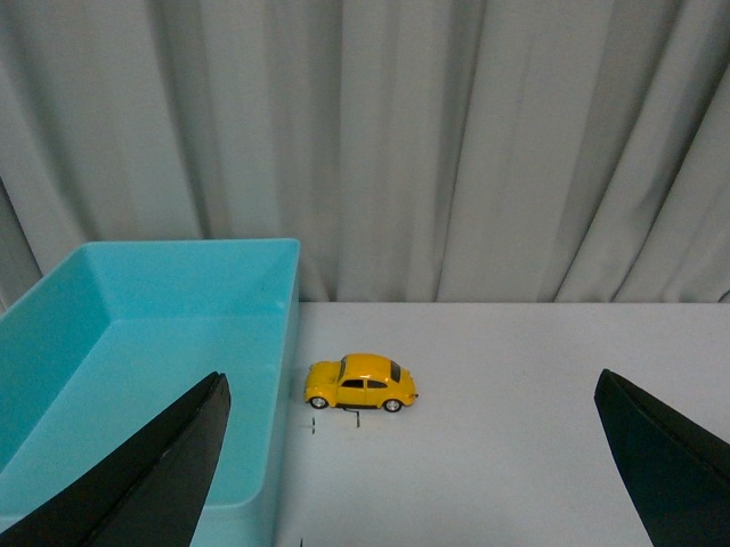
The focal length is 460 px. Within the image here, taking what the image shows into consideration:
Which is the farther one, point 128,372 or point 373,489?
point 128,372

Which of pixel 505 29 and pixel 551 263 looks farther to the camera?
pixel 551 263

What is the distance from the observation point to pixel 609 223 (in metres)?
0.520

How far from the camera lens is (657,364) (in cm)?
49.4

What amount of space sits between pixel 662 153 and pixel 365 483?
44.9 centimetres

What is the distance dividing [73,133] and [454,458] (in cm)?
48.6

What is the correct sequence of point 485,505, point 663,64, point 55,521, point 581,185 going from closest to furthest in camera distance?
point 55,521 < point 485,505 < point 663,64 < point 581,185

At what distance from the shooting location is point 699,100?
0.453 meters

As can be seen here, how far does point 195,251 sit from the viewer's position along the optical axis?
0.499 meters

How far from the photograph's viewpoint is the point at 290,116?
1.486ft

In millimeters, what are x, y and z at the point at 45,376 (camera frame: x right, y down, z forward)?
(-297, 90, 419)

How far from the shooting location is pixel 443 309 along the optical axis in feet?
1.884

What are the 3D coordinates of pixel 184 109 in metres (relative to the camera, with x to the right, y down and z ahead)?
(-0.180, -0.170, 0.452)

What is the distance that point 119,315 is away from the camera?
0.532 meters

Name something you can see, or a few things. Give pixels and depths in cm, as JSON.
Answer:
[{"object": "smooth turquoise bin", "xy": [283, 343], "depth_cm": 35.4}, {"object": "matte white table", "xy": [536, 446], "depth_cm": 40.3}]

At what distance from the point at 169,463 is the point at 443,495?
334 millimetres

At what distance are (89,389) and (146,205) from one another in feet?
0.649

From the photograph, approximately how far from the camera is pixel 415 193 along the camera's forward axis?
49.5 cm
